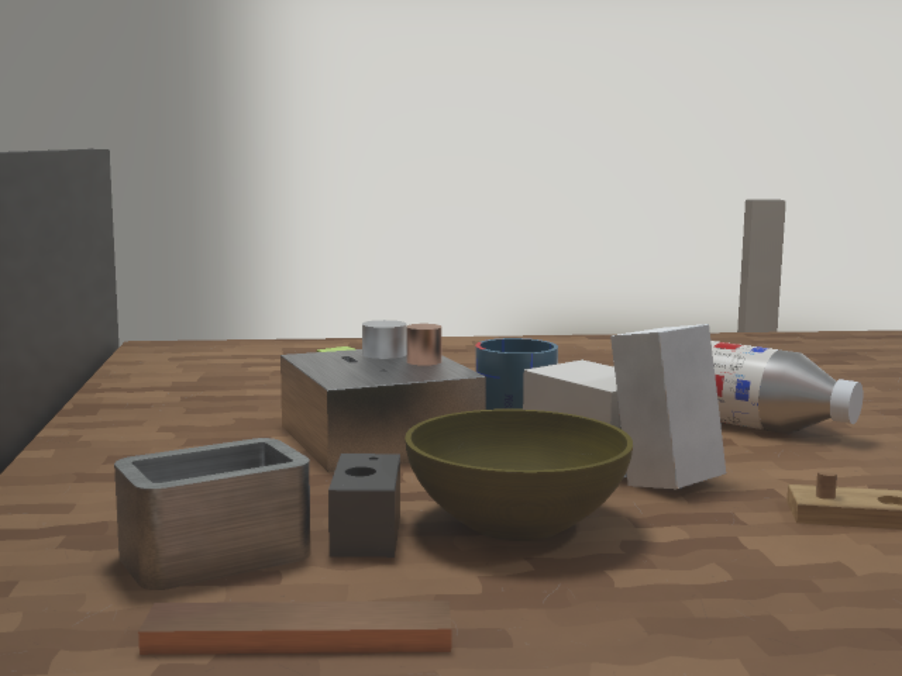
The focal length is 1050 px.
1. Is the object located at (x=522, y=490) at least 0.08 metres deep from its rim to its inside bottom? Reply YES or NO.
NO
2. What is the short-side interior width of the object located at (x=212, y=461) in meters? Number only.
0.04
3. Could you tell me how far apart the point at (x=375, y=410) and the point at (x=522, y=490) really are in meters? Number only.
0.18
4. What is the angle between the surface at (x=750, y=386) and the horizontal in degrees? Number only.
76
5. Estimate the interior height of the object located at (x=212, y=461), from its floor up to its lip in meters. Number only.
0.04
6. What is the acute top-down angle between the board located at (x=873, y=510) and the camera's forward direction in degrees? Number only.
81
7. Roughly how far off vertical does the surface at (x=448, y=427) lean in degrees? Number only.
10
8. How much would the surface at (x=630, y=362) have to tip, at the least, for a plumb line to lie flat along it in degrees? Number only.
0
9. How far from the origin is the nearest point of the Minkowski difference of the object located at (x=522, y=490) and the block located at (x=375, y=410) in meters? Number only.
0.07
